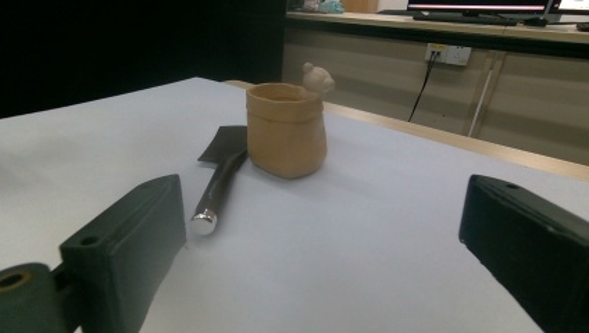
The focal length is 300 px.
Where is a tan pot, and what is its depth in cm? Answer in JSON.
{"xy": [286, 143], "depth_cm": 28.4}
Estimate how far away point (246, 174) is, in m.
0.309
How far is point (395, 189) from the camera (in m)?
0.288
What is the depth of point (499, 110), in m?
1.291
